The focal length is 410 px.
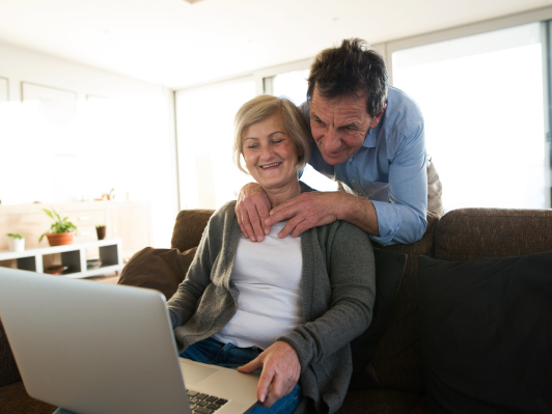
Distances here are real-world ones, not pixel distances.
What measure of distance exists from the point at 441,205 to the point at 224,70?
4.50 metres

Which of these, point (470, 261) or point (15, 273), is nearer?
point (15, 273)

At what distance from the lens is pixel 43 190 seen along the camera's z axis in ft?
16.5

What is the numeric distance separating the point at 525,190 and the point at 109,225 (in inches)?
193

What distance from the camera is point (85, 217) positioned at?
5049 mm

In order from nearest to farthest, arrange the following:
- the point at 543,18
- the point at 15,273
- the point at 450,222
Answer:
the point at 15,273, the point at 450,222, the point at 543,18

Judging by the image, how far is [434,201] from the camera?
7.16 ft

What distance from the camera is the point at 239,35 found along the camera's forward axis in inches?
185

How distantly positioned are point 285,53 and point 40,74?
3055 millimetres

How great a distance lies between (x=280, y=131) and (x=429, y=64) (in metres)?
3.95

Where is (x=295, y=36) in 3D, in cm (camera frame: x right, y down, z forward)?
(22, -198, 475)

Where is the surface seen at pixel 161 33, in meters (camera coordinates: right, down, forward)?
(-1.27, -1.92, 4.53)

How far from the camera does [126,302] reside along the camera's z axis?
2.08ft

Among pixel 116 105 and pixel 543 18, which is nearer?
pixel 543 18

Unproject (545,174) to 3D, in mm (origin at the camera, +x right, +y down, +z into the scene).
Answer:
(2758, -330, 4177)

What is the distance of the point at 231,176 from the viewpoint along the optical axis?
20.2ft

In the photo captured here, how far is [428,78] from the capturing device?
469 cm

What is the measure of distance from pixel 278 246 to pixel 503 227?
691mm

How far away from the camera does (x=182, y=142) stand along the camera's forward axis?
687 cm

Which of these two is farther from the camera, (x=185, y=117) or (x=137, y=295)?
(x=185, y=117)

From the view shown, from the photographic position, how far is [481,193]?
4.49 m

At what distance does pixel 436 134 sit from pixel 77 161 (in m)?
4.51

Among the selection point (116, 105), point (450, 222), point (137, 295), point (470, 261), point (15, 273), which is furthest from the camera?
point (116, 105)
